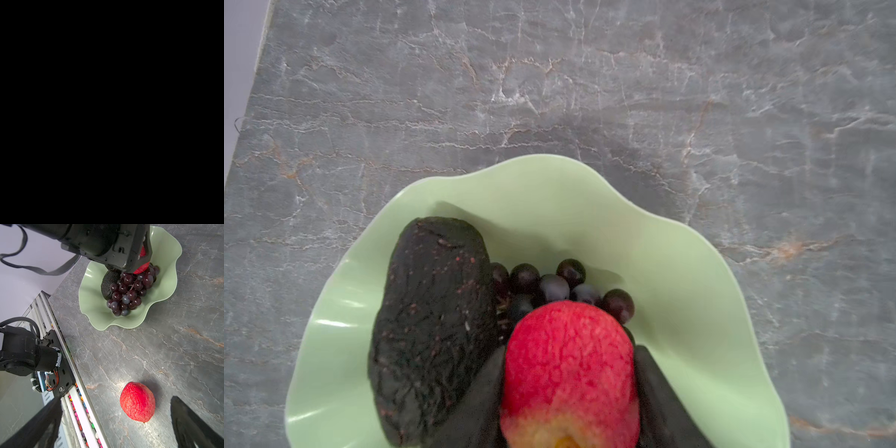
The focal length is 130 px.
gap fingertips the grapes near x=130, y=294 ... 0.188 meters
